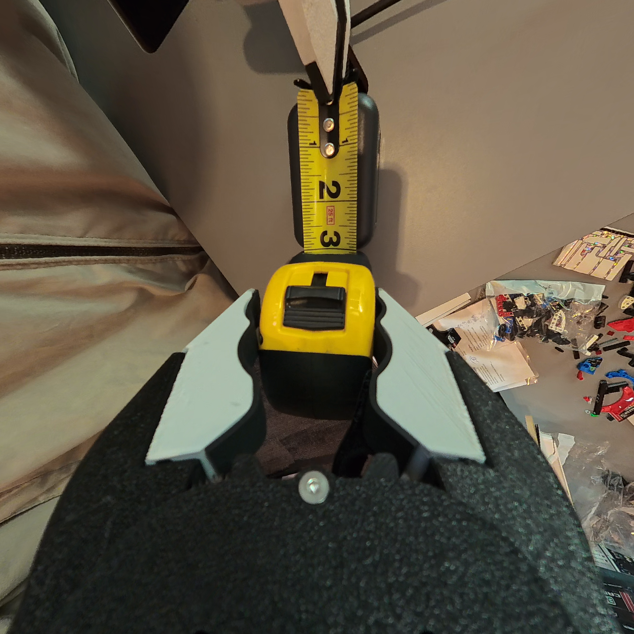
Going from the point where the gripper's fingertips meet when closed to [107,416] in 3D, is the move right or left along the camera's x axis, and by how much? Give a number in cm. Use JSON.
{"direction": "left", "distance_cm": 15.3}

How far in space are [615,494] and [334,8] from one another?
1.004 meters

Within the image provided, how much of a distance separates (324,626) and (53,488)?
0.806ft

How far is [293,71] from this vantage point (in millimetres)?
180

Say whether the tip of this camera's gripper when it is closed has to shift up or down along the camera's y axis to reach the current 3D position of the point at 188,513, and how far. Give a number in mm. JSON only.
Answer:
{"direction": "down", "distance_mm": 51}

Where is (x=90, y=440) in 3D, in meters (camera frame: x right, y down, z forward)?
(-0.168, 0.092, 0.198)

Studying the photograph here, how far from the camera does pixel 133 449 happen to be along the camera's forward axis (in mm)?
62

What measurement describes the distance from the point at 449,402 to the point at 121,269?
23.7cm

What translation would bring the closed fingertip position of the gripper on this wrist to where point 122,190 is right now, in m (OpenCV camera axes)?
(-0.147, -0.081, 0.050)

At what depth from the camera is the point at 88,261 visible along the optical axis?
0.185 meters

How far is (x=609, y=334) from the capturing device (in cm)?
52.1

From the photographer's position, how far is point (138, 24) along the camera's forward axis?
18.9 centimetres

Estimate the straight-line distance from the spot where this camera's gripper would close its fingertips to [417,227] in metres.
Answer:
0.104

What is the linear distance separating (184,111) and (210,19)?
0.190 ft

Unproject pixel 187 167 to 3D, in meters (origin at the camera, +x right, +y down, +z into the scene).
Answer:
(-0.108, -0.125, 0.221)

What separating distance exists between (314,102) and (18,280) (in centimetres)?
19.0

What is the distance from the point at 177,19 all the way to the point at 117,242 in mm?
161

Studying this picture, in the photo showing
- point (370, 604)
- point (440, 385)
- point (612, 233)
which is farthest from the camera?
point (612, 233)

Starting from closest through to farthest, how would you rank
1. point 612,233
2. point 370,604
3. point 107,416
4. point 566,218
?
1. point 370,604
2. point 566,218
3. point 107,416
4. point 612,233

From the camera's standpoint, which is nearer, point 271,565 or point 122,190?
point 271,565

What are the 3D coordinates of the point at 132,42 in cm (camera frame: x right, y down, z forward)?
(-13.6, -20.3, 19.6)

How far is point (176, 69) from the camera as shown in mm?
196

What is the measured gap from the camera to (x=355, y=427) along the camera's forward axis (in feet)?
0.324

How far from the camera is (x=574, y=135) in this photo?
15.9 cm

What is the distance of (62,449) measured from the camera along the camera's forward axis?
0.562 feet

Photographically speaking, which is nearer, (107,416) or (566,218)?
(566,218)

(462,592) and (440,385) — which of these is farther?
(440,385)
